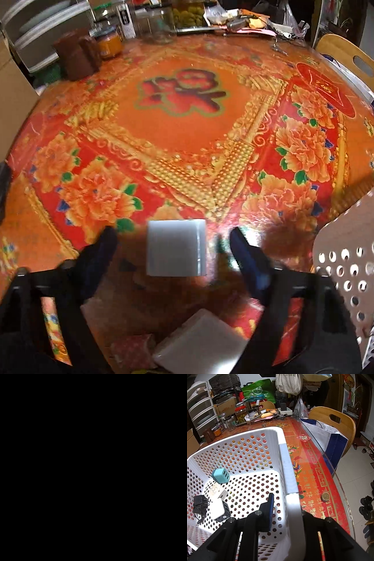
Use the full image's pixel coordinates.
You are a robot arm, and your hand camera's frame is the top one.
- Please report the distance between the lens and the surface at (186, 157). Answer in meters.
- About 0.180 meters.
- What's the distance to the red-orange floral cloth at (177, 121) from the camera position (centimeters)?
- About 20.1 centimeters.
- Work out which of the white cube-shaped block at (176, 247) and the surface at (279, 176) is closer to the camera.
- The white cube-shaped block at (176, 247).
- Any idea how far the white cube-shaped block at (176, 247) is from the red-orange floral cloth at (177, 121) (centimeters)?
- About 14.6 centimeters.
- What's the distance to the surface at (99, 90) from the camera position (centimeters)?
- About 24.5 centimeters.
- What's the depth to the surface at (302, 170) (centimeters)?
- About 16.7 centimeters.
